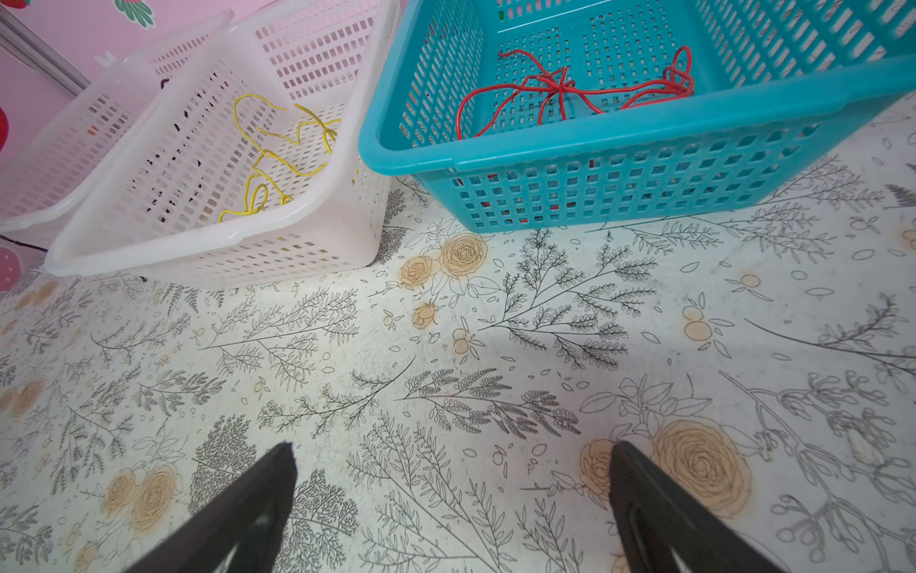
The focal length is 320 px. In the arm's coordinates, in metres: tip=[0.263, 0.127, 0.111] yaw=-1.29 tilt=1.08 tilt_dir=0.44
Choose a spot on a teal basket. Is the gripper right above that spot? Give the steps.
Teal basket: at (593, 174)
Where the gripper would land: (504, 483)
Gap right in the image ≈ 0.073 m
Gap up in the image ≈ 0.129 m
Image right, in the arm's axes = (cos(yaw), sin(yaw)) = (cos(-1.29), sin(-1.29)) = (0.277, -0.961)
Image up, in the arm's axes = (-sin(yaw), cos(yaw)) = (0.961, 0.277)
Move = gap right × image right + gap up × image up = 0.073 × (0.277, -0.961) + 0.129 × (0.961, 0.277) = (0.144, -0.034) m
Target = tip + move = (0.263, 0.127) + (0.144, -0.034) = (0.407, 0.093) m
Distance to move = √(0.144² + (-0.034)²) = 0.148 m
Lined up (within 0.02 m)? 0.148 ≥ 0.02, so no
